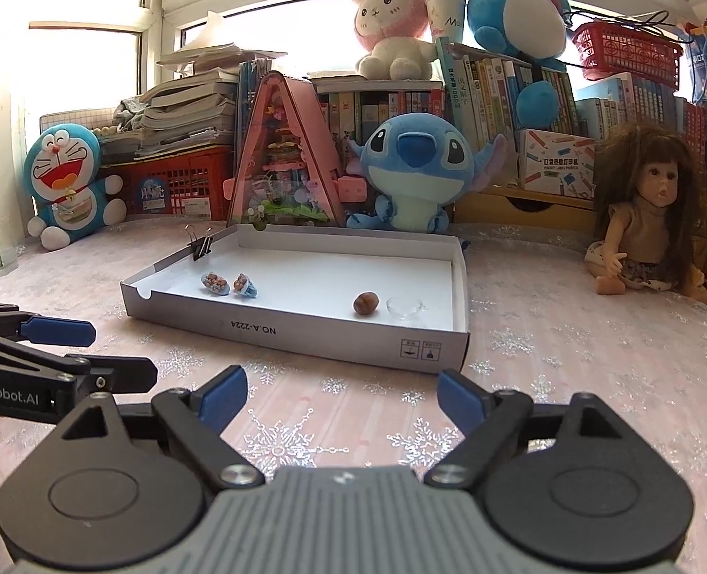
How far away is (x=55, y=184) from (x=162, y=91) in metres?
0.274

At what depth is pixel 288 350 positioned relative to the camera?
10.31 inches

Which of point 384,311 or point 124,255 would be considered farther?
point 124,255

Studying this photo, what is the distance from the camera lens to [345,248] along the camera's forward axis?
459 mm

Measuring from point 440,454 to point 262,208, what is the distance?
41.7 cm

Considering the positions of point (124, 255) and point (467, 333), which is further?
point (124, 255)

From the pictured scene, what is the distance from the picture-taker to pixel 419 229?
44.6cm

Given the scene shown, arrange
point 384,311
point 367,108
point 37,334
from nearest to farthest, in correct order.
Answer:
point 37,334, point 384,311, point 367,108

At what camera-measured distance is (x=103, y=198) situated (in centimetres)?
58.7

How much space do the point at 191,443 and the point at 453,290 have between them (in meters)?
0.321

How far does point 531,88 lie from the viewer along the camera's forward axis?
0.446m

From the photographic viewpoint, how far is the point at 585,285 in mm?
378

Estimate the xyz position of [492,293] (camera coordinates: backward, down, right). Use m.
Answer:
(-0.359, 0.007, 0.147)

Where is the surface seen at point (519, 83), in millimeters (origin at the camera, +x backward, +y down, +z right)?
(-485, -339, 279)

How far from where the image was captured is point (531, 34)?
1.447 feet

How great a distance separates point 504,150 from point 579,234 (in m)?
0.176

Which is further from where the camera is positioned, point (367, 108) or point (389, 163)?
point (367, 108)

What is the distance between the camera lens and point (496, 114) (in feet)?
1.693

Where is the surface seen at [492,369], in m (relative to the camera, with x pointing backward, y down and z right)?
(-0.246, 0.061, 0.102)

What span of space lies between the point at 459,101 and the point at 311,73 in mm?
357

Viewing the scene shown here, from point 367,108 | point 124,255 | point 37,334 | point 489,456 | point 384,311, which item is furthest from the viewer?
point 367,108

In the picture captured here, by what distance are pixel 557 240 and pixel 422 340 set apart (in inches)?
14.53

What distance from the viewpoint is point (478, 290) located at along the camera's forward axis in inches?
14.53
